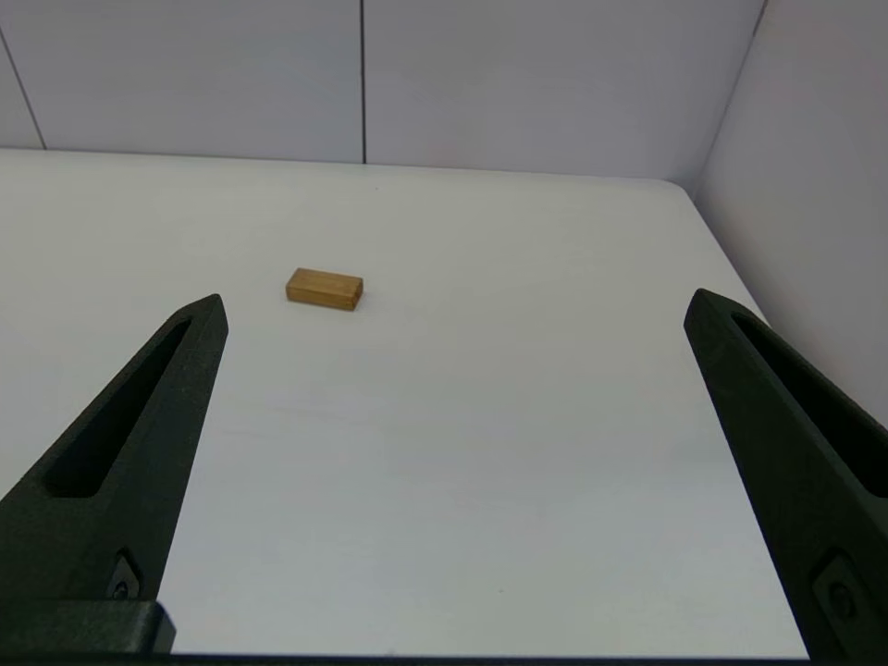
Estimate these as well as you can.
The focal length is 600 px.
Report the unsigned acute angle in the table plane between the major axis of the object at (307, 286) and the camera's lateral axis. ~14 degrees
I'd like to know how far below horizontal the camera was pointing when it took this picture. ~40 degrees
